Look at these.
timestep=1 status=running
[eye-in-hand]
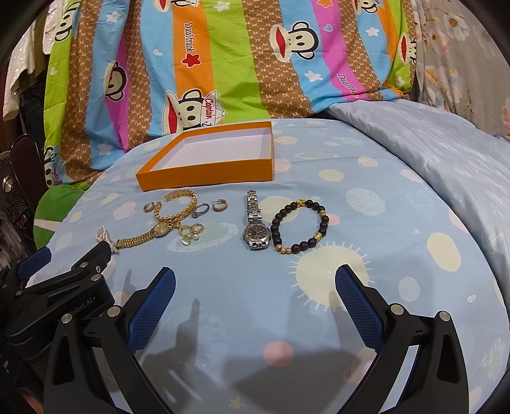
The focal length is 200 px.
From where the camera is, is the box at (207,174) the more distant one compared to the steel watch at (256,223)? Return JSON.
{"answer": true}
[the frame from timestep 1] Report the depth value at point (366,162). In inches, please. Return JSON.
{"answer_in": 11.1}
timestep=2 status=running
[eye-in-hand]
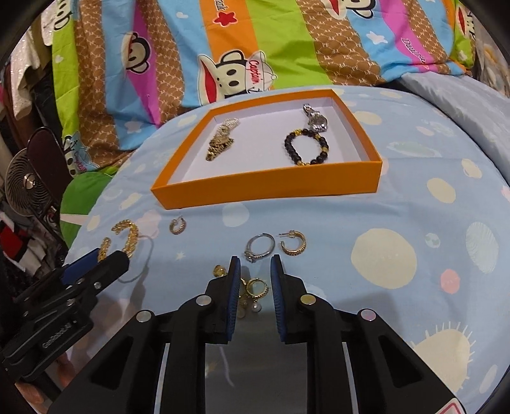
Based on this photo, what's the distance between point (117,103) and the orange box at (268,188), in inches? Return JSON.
{"answer_in": 24.1}
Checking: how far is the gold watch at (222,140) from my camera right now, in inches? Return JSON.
{"answer_in": 9.5}
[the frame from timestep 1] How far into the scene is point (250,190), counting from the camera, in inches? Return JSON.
{"answer_in": 9.6}
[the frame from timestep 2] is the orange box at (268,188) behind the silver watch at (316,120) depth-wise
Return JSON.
{"answer": false}
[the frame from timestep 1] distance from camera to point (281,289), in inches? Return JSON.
{"answer_in": 5.6}
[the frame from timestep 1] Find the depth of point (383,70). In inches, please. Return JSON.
{"answer_in": 21.5}
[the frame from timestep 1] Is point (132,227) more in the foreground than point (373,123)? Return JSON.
{"answer": true}
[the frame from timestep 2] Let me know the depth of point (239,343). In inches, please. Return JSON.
{"answer_in": 4.0}
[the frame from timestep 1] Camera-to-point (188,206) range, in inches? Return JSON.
{"answer_in": 8.9}
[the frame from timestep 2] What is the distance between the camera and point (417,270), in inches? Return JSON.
{"answer_in": 3.7}
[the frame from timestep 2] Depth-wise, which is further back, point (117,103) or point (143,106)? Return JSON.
{"answer": "point (143,106)"}
